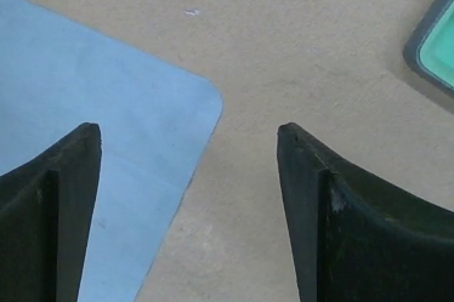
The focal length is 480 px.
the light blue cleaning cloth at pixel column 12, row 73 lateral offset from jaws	0.081 meters to the left
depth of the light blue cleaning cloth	0.217 meters
